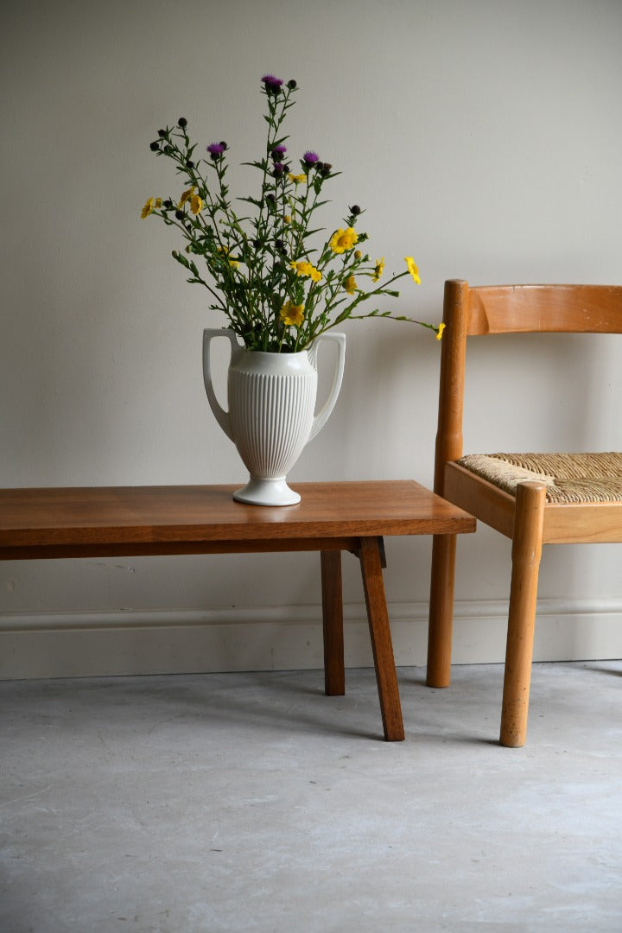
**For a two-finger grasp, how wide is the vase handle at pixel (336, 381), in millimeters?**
58

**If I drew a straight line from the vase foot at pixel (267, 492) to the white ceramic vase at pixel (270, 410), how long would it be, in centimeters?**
15.6

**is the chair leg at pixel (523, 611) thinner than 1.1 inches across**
No

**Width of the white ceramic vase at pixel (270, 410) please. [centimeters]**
25.2

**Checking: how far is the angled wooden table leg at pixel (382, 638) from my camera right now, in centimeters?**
267.0

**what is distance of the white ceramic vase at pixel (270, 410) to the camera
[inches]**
103.0

